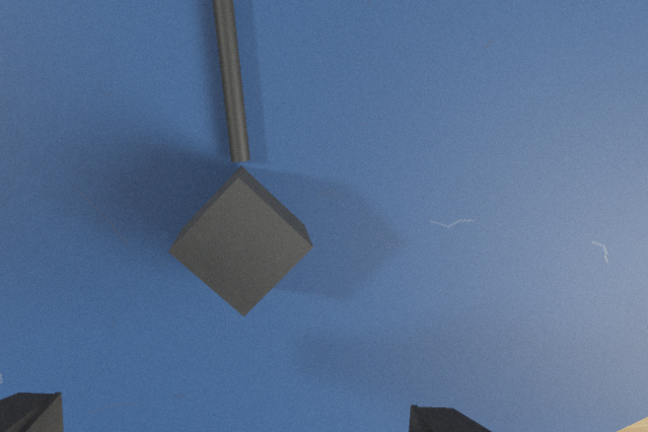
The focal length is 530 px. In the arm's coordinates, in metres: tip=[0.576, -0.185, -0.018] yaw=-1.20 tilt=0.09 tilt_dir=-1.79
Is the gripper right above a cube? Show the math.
Cube: at (242, 242)
Where the gripper would land: (242, 322)
Offset right in the picture ≈ 0.001 m
Offset up in the picture ≈ 0.030 m
Picture right, in the arm's axes = (cos(yaw), sin(yaw)) = (cos(-1.20), sin(-1.20)) = (0.362, -0.932)
Picture up, in the arm's axes = (-sin(yaw), cos(yaw)) = (0.932, 0.362)
Move = offset right * picture right + offset up * picture up = 0.001 * (0.362, -0.932) + 0.030 * (0.932, 0.362) = (0.028, 0.010) m
New position = tip + move = (0.576, -0.185) + (0.028, 0.010) = (0.604, -0.175) m
Length of the move = sqrt(0.028^2 + 0.010^2) = 0.030 m
Lined up (within 0.02 m)? 0.030 >= 0.02, so no
